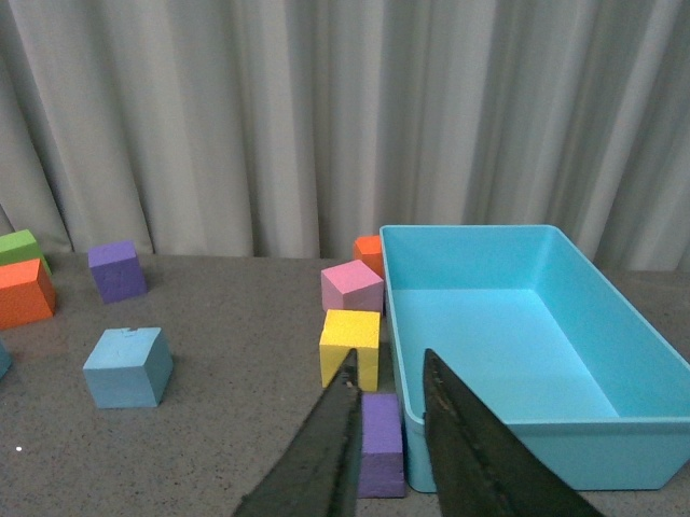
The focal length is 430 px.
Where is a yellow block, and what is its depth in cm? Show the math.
Location: (348, 329)
Endpoints: (319, 349), (377, 351)
Apparent size = sqrt((377 - 319)^2 + (351 - 349)^2) = 58 px
True size: about 5.9 cm
Distance = focal length * true size / apparent size = 430 * 5.9 / 58 = 43.7 cm
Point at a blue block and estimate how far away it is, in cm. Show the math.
Location: (127, 368)
Endpoints: (83, 369), (171, 366)
Apparent size = sqrt((171 - 83)^2 + (369 - 366)^2) = 88 px
True size: about 8.8 cm
Distance = focal length * true size / apparent size = 430 * 8.8 / 88 = 43.0 cm
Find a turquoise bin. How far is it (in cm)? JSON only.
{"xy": [530, 325], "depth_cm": 55.4}
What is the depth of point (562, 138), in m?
0.615
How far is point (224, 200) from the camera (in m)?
0.671
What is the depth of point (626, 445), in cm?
32.0
